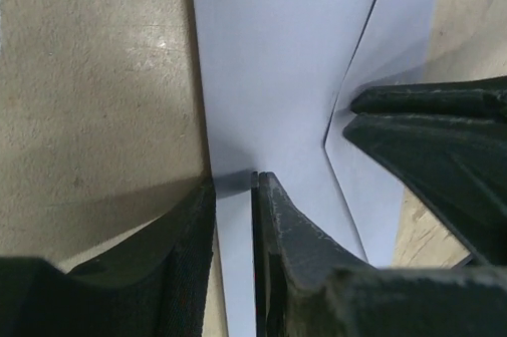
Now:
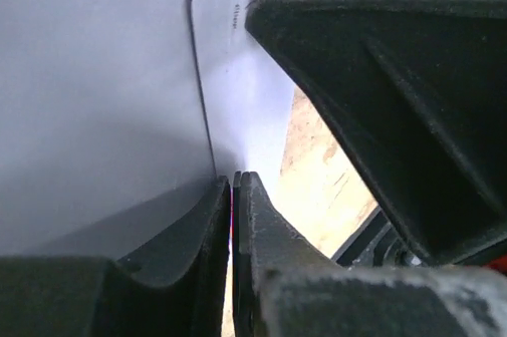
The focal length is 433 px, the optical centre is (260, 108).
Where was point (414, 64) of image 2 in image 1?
[477, 185]
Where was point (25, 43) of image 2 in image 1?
[254, 147]
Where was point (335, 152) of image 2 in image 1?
[423, 214]
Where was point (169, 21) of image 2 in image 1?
[324, 131]
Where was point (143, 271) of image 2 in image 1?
on the gripper
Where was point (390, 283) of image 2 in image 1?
on the gripper
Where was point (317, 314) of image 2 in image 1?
on the gripper
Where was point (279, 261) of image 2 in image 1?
on the gripper
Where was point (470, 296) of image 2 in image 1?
on the gripper
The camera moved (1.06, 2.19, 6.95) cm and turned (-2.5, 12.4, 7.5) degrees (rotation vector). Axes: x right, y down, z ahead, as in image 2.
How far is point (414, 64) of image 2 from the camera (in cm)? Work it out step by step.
Match in image 1: (477, 185)
Lens distortion: small
With the camera's turn undone = (477, 185) rotated by (2.5, -12.4, -7.5) degrees = (375, 140)
Disparity in y = 140 - 64 = 76 px
Pixels from centre = 140 - 108 = 32 px
Depth = (focal length * move down - pixels from centre * move ahead) / disparity = (433 * 2.19 - 32 * 6.95) / 76 = (948.27 - 222.4) / 76 = 725.87 / 76 = 9.6 cm
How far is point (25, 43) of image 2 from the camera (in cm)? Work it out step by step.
Match in image 1: (254, 147)
Lens distortion: small
With the camera's turn undone = (254, 147) rotated by (2.5, -12.4, -7.5) degrees = (163, 135)
Disparity in x = 163 - 25 = 138 px
Pixels from centre = 163 - 260 = -97 px
Depth = (focal length * move right - pixels from centre * move ahead) / disparity = (433 * 1.06 - (-97) * 6.95) / 138 = (458.98 - (-674.15)) / 138 = 1133.13 / 138 = 8.2 cm
